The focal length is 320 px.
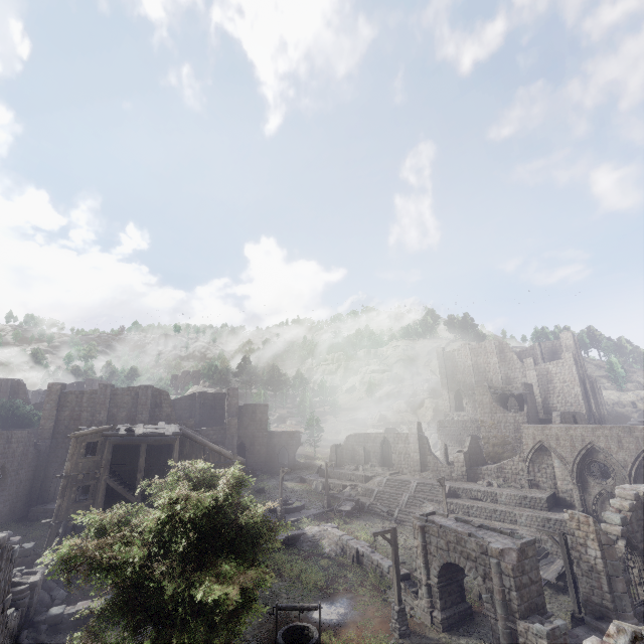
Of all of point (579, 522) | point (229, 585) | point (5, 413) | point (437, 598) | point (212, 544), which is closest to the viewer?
point (229, 585)

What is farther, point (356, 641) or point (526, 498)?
point (526, 498)

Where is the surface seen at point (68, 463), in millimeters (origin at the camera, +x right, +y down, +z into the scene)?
(-17377, 9707, 22109)

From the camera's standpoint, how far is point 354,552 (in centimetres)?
2386

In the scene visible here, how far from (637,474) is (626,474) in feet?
2.21

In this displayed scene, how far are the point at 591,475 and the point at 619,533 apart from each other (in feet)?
48.6

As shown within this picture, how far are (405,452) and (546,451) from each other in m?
15.8

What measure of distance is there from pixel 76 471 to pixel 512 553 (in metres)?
26.7

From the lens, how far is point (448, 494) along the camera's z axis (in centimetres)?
3284

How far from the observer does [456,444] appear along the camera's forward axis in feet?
173

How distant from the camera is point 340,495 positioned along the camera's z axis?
39062mm

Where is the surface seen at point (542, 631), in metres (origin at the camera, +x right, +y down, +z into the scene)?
(8.64, 12.10, 12.59)

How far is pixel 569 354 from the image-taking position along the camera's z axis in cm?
4706

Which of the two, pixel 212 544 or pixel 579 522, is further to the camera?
pixel 579 522

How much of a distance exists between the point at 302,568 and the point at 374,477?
66.9 ft

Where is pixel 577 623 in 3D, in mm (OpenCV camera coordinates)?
(12737, 15048, 16078)

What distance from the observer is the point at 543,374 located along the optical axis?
1934 inches

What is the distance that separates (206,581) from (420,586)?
49.8 feet

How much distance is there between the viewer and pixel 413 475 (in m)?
39.9

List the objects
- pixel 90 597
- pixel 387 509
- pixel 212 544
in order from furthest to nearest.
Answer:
1. pixel 387 509
2. pixel 90 597
3. pixel 212 544

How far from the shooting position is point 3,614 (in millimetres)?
13211

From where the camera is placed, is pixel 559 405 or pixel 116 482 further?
pixel 559 405

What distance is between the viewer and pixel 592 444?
28.2 m
